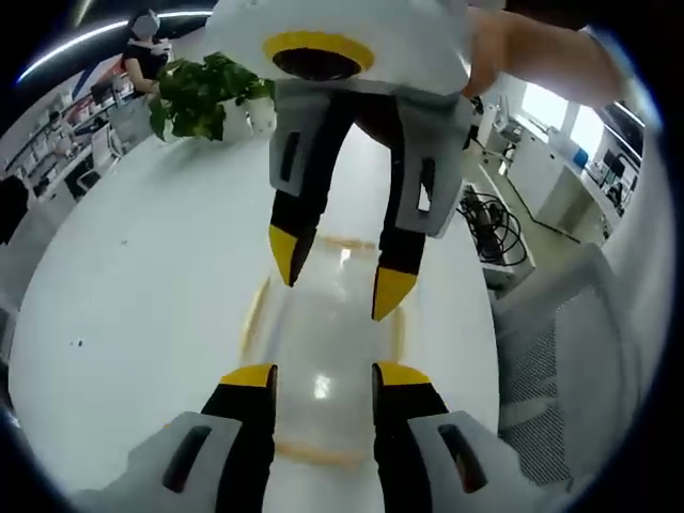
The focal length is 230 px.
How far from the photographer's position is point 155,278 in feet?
0.81

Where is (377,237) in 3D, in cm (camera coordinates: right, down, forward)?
(5.6, -2.9, 30.6)

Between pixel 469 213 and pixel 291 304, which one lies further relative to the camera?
pixel 469 213

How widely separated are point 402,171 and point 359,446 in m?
0.22

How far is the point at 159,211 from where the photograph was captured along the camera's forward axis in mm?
335

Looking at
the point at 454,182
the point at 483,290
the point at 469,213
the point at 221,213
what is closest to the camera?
the point at 454,182

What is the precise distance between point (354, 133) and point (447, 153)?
0.54 m

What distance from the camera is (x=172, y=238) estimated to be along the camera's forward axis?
29.2cm

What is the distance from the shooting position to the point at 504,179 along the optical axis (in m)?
2.09

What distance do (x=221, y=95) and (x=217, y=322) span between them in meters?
0.47

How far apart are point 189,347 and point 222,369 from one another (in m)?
0.05

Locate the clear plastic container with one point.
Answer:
(321, 342)

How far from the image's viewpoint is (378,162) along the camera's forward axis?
1.423ft

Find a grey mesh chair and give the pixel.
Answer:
(566, 342)

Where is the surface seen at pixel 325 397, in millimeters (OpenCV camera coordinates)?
(-10, 129, 183)

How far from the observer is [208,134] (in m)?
0.43

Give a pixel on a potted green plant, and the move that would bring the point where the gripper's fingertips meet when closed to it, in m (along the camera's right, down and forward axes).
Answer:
(203, 96), offset (-0.285, -0.400, 0.206)

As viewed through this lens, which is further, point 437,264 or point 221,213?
point 221,213

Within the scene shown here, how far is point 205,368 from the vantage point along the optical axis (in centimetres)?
18.8

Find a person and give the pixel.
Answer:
(144,43)

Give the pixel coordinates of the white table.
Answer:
[128, 299]

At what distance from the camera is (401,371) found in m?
0.09
